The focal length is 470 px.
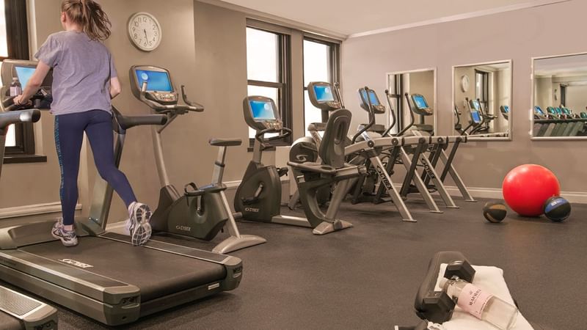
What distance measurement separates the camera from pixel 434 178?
20.0 feet

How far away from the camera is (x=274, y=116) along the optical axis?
16.5 feet

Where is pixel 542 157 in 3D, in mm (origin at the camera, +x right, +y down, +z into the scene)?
(3395, -105, 6434)

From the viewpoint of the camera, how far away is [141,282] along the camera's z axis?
237cm

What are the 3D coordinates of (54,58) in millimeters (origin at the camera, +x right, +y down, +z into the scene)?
(-1439, -643, 2844)

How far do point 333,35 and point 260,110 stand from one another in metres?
3.48

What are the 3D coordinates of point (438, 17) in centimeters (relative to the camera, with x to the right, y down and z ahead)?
(215, -219, 700)

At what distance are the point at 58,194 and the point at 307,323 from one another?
296cm

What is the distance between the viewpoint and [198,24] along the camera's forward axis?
18.9 ft

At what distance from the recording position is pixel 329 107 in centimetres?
541

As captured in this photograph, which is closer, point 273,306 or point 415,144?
point 273,306

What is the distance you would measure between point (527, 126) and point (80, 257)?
5.97 m

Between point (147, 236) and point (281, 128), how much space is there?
86.9 inches

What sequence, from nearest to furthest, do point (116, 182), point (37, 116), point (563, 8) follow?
point (37, 116) < point (116, 182) < point (563, 8)

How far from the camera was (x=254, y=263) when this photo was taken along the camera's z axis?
347 centimetres

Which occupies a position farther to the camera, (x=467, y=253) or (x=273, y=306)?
(x=467, y=253)

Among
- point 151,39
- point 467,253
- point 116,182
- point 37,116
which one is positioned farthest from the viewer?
point 151,39

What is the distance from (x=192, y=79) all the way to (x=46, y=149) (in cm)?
169

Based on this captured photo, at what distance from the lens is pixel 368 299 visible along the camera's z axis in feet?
8.70

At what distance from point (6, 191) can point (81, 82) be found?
162cm

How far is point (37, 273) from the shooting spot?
8.55ft

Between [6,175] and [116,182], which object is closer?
[116,182]

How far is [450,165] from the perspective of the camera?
258 inches
